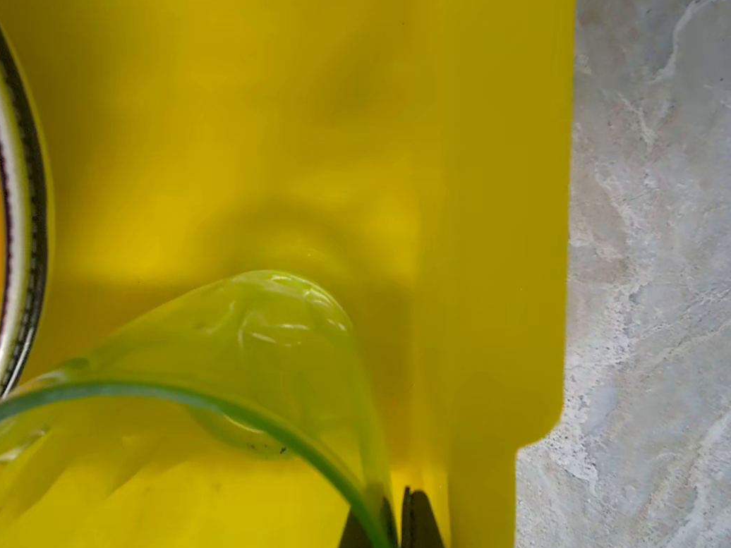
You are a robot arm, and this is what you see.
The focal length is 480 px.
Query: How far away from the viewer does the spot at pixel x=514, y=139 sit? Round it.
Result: ~7 centimetres
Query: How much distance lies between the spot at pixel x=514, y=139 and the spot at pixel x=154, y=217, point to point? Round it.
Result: ~14 centimetres
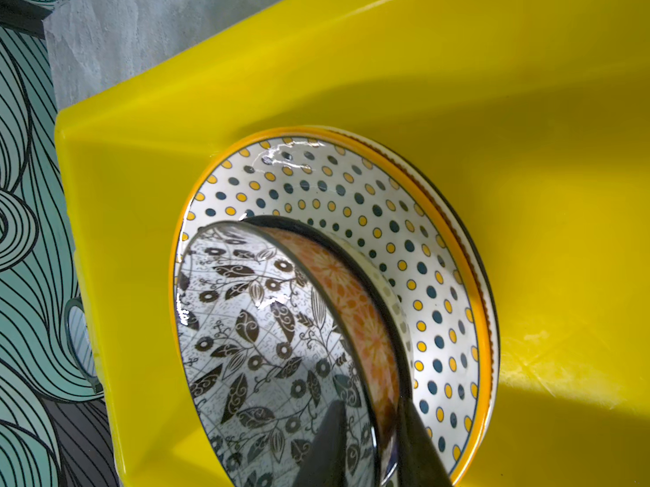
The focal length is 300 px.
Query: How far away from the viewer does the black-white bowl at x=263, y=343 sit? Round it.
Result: ~16 centimetres
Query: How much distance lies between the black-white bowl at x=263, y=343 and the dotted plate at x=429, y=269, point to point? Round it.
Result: ~9 centimetres
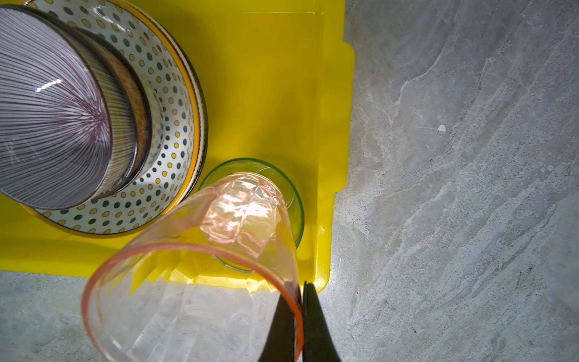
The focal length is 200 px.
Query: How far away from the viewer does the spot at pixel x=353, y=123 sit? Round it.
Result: ~23 centimetres
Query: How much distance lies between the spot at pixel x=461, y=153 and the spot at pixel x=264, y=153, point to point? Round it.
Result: ~22 centimetres
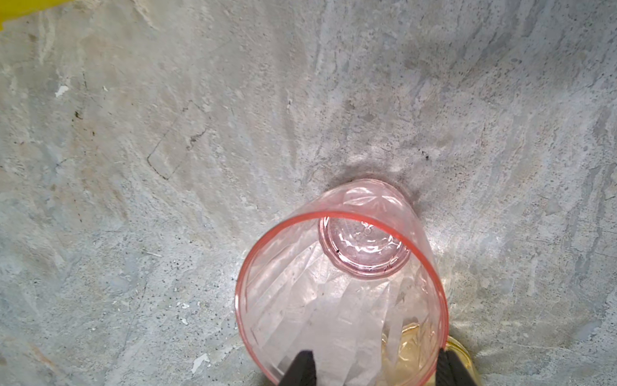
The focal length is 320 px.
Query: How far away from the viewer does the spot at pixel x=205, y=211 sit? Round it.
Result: ~24 centimetres
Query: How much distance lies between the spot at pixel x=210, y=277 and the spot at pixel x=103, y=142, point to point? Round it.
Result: ~11 centimetres
